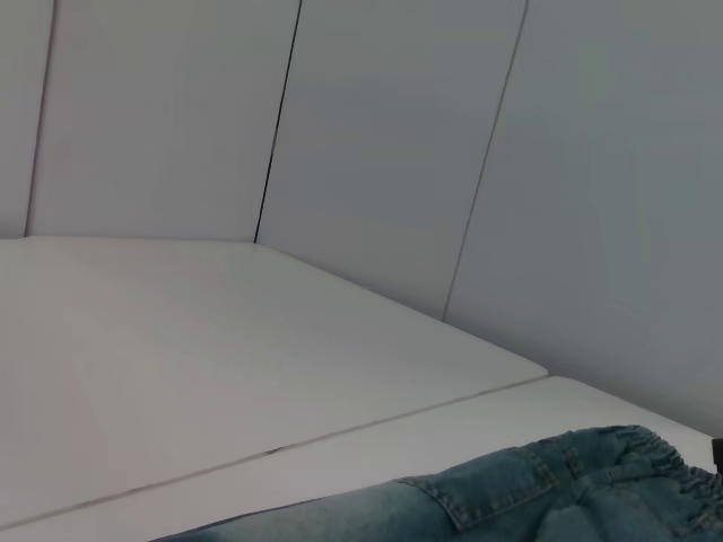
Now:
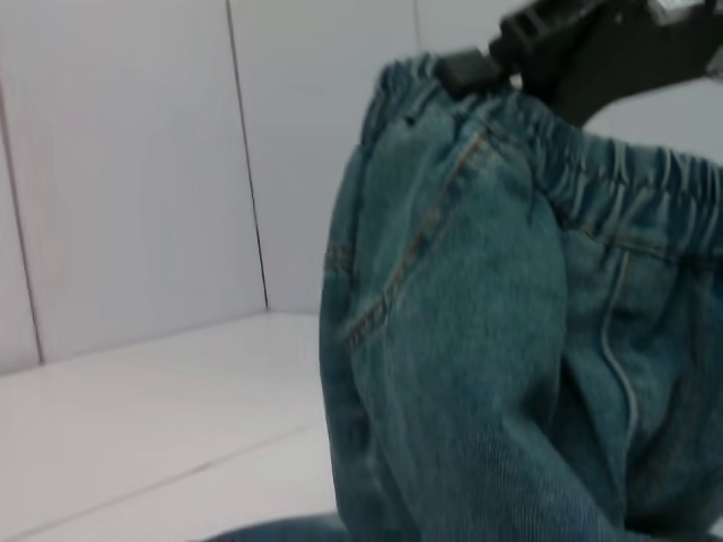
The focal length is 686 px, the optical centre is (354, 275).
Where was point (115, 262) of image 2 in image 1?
[130, 146]
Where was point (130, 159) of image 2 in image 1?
[177, 42]
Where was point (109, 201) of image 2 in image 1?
[143, 80]
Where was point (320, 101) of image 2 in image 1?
[391, 53]
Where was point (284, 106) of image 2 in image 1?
[348, 42]
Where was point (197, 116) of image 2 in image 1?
[255, 18]
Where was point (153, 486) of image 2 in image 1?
[233, 459]
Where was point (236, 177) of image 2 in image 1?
[271, 95]
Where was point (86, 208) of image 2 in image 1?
[119, 80]
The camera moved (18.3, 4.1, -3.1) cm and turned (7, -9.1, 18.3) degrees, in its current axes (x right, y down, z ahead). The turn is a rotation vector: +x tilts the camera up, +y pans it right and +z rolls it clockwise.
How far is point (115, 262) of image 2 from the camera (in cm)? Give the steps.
In image 1: (130, 146)
Lens distortion: small
Corrected for the turn = (130, 146) rotated by (-7, 9.1, -18.3) degrees = (231, 289)
Parallax in x = 231 - 115 = 116 px
Pixels from centre = 231 - 354 = -123 px
Depth = (focal length · move right - pixels from centre · move ahead) / parallax = (686 · 18.3 - (-123) · (-3.1)) / 116 = (12553.8 - 381.3) / 116 = 12172.5 / 116 = 104.9 cm
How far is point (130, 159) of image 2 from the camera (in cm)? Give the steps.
In image 1: (177, 42)
Lens distortion: small
Corrected for the turn = (177, 42) rotated by (-7, 9.1, -18.3) degrees = (244, 183)
Parallax in x = 244 - 130 = 114 px
Pixels from centre = 244 - 354 = -110 px
Depth = (focal length · move right - pixels from centre · move ahead) / parallax = (686 · 18.3 - (-110) · (-3.1)) / 114 = (12553.8 - 341) / 114 = 12212.8 / 114 = 107.1 cm
